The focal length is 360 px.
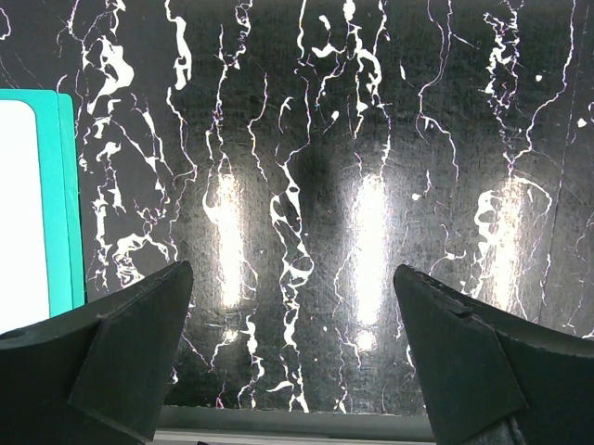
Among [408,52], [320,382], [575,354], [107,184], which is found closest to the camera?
[575,354]

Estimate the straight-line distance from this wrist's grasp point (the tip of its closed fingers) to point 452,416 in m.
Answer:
0.08

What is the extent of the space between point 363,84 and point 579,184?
188 mm

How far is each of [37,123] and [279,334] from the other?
0.26 metres

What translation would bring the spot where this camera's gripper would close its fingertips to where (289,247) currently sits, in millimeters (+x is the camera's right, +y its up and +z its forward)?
(-6, 1, 148)

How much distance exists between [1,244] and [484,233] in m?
0.40

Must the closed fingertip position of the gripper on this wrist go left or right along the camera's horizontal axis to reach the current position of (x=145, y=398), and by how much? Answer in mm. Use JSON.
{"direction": "left", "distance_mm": 43}

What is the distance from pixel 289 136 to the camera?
282 mm

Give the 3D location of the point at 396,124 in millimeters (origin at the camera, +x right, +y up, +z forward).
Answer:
(76, 78, 279)

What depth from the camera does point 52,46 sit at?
0.28 meters

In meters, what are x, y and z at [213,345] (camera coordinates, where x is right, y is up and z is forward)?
(-0.074, -0.104, 0.315)

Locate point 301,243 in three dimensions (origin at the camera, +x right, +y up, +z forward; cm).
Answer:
(0.2, -1.4, 29.7)

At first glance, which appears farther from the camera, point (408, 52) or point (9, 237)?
point (9, 237)

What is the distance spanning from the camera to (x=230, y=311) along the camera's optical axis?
0.31 m

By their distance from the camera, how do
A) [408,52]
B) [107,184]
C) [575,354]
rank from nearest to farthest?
[575,354]
[408,52]
[107,184]

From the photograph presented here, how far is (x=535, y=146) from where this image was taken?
0.913 ft

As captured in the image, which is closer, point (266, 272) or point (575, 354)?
point (575, 354)

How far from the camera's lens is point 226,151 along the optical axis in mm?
286

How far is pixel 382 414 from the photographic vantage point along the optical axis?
0.32 meters

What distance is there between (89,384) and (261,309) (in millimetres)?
234

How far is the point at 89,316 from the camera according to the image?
86 millimetres

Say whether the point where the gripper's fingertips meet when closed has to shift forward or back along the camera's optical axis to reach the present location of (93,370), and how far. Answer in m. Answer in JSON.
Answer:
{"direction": "back", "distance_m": 0.071}

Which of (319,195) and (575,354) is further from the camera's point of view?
(319,195)

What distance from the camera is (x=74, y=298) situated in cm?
30.8

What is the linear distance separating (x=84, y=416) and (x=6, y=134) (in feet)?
0.99

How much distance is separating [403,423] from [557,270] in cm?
18.7

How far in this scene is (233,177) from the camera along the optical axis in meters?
0.29
